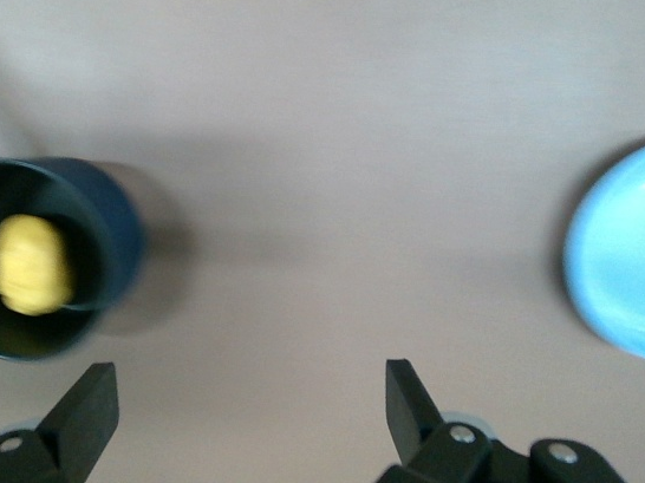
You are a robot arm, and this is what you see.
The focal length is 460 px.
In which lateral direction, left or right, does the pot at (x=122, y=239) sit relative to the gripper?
My answer: left.

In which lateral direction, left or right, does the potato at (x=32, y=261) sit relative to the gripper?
My answer: left.

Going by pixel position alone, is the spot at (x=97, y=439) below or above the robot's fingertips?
In the image, the spot at (x=97, y=439) is below the robot's fingertips.

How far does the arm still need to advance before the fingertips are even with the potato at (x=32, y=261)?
That'd be 9.4 inches.

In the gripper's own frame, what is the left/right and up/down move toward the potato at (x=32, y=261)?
You'd move 8.2 inches to the left and 0.8 inches down.

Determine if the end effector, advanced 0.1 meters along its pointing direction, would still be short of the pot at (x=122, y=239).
yes

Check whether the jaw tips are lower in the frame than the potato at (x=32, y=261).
Yes.

